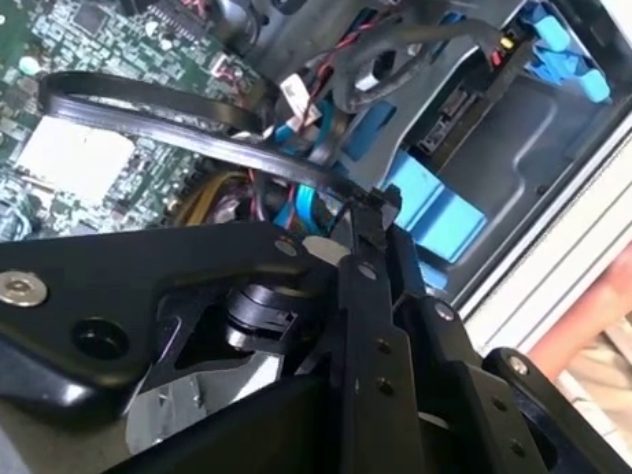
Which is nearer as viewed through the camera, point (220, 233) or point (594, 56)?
point (220, 233)

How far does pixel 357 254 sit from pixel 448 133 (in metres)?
0.110

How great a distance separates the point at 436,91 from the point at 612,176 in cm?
32.0

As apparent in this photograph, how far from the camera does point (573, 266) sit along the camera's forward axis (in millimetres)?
494

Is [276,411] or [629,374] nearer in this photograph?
[276,411]

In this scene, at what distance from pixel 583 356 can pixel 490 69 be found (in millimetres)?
734

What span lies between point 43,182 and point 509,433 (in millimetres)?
287

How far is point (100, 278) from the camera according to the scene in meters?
0.080

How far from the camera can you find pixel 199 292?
9.4 cm

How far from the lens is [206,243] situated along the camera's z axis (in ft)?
0.332

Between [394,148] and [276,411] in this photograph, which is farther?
[394,148]

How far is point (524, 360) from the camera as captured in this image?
11.4 cm

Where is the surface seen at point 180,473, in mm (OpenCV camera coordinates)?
(-16, 28, 62)

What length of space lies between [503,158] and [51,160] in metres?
0.233

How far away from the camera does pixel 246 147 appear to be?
5.93 inches

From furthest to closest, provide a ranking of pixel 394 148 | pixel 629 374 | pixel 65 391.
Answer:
pixel 629 374, pixel 394 148, pixel 65 391

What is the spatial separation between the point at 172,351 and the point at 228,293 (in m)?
0.015

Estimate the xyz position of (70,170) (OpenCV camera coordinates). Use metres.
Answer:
(-0.130, -0.035, 0.298)

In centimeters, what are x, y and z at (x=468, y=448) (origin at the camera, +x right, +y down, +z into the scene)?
(2.4, 3.3, 8.1)

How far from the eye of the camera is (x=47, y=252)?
0.080 m

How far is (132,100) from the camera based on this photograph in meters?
0.160

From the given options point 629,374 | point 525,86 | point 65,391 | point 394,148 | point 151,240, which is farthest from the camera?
point 629,374

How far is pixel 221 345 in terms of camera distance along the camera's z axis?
105 millimetres
